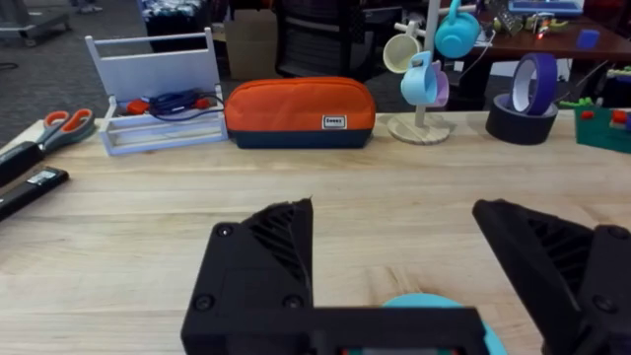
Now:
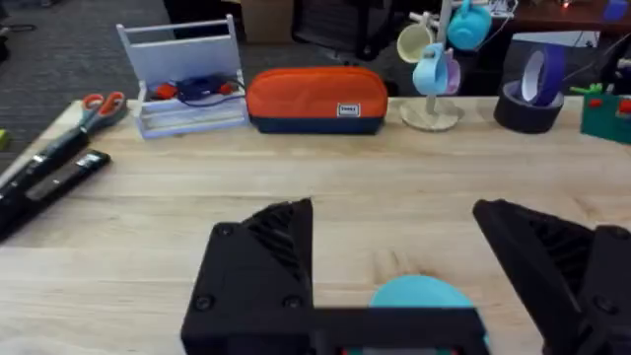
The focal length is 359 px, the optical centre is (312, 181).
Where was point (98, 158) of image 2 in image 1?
[53, 175]
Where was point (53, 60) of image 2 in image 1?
[33, 97]
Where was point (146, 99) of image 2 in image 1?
[115, 114]
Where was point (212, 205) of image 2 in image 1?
[182, 223]
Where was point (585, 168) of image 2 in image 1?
[587, 177]
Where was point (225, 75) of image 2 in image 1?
[202, 91]
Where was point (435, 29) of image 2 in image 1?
[421, 38]
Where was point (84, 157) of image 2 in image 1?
[37, 174]
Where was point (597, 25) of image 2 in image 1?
[572, 52]
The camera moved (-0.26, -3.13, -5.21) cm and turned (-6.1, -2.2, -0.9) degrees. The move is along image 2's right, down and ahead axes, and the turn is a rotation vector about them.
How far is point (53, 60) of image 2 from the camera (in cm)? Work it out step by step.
Match in image 1: (33, 97)
Lens distortion: small
Without the rotation = (33, 97) rotated by (6.1, 2.2, 0.9) degrees = (48, 54)
Parallax in y = 54 − 60 = -6 px, too small to triangulate
Depth ≈ 302.4 cm
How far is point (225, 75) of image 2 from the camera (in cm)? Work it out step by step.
Match in image 1: (202, 91)
Lens distortion: small
Without the rotation = (202, 91) rotated by (6.1, 2.2, 0.9) degrees = (215, 49)
Parallax in y = 49 − 75 = -26 px
Pixels from centre = 49 − 181 = -132 px
Depth = (focal length × move down − pixels from centre × move ahead) / parallax = (359 × (-3.13) − (-132) × (-5.21)) / (-26) = (-1123.67 − 687.72) / (-26) = -1811.39 / (-26) = 69.7 cm
